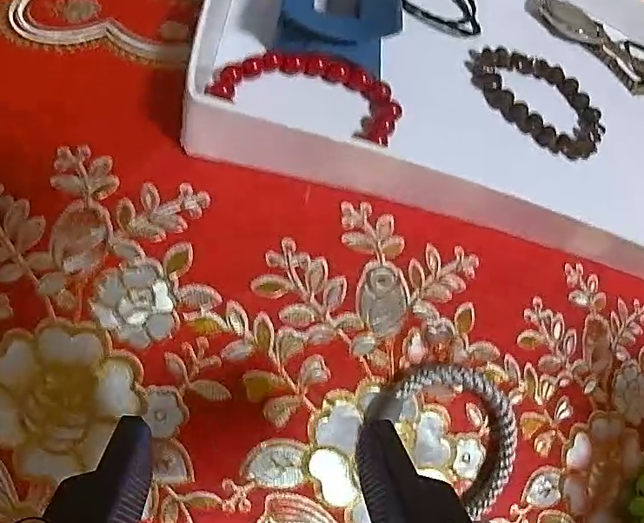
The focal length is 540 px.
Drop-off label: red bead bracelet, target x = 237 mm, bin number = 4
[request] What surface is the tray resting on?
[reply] It is resting on a red cloth decorated in gold and white.
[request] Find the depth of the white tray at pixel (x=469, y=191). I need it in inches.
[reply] 7.2 inches
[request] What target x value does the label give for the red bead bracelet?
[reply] 237 mm
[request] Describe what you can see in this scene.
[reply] A white tray holding beaded bracelets, a blue object and some other accessories sits on a red cloth with a floral design. A silver-grey, rope-like bracelet lies on the cloth outside the tray. Two dark gripper fingers reach in from the bottom edge.
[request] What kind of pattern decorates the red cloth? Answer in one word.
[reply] Floral
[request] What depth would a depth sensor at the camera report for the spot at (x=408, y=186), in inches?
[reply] 7.3 inches
